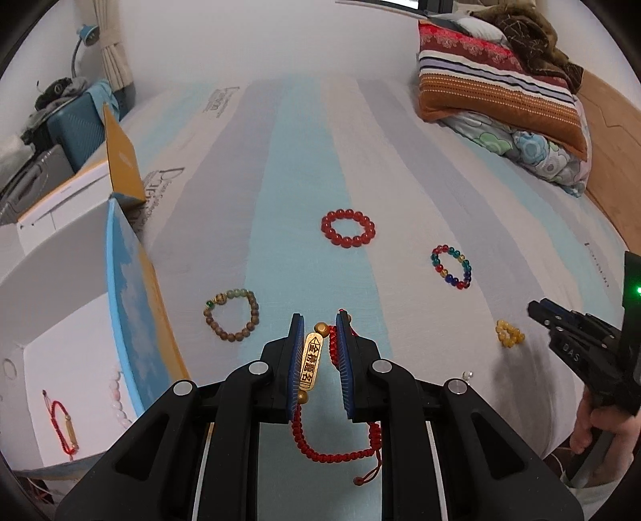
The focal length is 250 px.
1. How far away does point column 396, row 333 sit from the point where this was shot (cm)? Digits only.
24
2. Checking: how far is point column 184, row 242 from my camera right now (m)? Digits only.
0.30
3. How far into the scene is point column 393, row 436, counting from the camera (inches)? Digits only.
2
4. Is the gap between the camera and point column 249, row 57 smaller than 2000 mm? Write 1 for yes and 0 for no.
1
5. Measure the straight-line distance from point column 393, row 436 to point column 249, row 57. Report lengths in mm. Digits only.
1197
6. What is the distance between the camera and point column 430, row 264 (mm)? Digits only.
298
